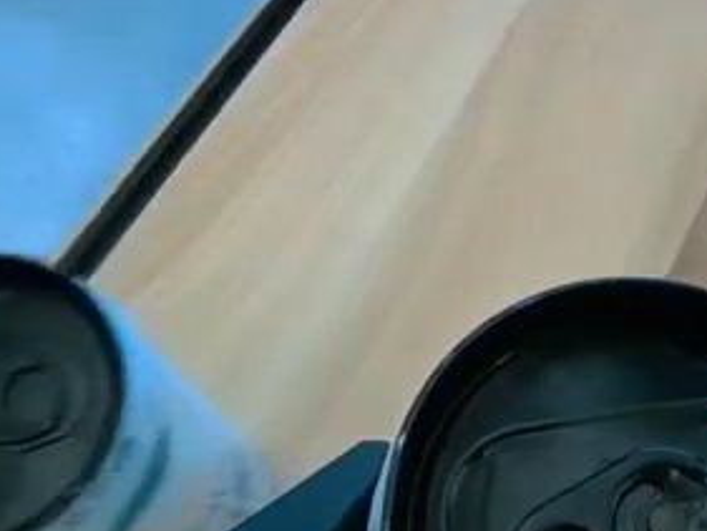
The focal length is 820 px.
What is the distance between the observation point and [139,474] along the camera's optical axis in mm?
143

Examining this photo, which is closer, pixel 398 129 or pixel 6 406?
pixel 6 406

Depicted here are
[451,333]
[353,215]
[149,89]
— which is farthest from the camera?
[149,89]

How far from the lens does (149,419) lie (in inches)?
5.73

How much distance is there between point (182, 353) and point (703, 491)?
25.8cm

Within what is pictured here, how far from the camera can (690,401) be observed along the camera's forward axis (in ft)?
0.276

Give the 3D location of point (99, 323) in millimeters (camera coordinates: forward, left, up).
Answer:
(148, 42, -10)

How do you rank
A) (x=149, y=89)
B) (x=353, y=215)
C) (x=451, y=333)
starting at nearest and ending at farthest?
(x=451, y=333)
(x=353, y=215)
(x=149, y=89)

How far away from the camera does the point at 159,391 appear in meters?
0.151

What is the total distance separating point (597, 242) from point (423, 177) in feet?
0.249

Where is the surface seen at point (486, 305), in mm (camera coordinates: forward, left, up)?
(310, -52, -15)

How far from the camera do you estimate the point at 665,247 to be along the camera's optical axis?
1.027 feet

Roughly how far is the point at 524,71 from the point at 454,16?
0.043 m

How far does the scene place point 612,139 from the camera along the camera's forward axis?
13.28 inches

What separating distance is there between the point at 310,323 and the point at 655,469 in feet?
0.792

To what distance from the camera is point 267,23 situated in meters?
0.400

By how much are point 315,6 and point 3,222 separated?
1.160m

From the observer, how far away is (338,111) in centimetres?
35.7

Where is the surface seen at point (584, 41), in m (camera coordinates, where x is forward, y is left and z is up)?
(0.361, -0.104, 0.100)

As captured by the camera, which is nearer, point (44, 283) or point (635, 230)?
point (44, 283)

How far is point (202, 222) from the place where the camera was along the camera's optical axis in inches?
13.35

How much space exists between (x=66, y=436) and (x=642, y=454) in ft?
0.321

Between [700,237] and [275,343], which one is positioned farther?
[700,237]
